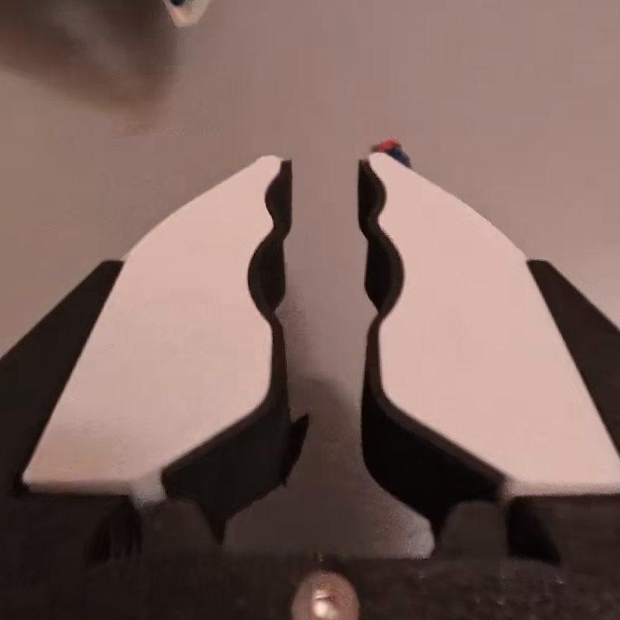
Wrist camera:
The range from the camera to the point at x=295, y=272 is 19.8 centimeters.
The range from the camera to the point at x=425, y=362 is 7.9 centimeters.
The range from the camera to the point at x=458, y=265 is 9.3 centimeters.
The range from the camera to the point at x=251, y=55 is 22.2 centimeters.
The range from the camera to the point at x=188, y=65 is 22.4 centimeters.
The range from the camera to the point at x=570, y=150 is 19.9 centimeters.
